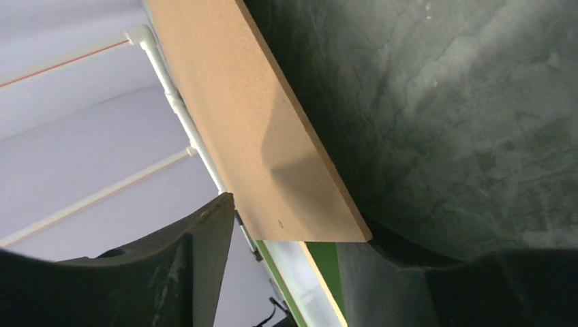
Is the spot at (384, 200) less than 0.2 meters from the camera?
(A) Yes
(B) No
(A) Yes
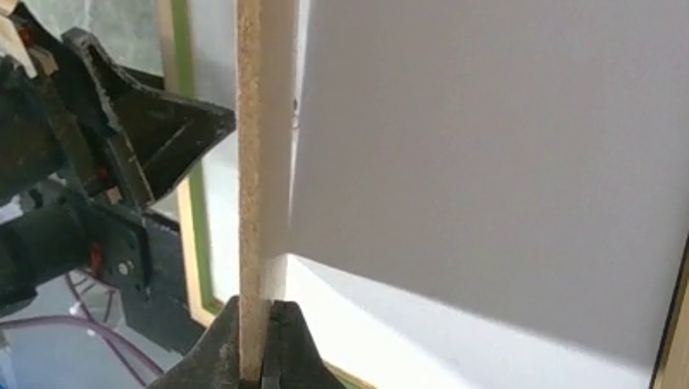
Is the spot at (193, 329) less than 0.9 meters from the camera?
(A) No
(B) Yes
(B) Yes
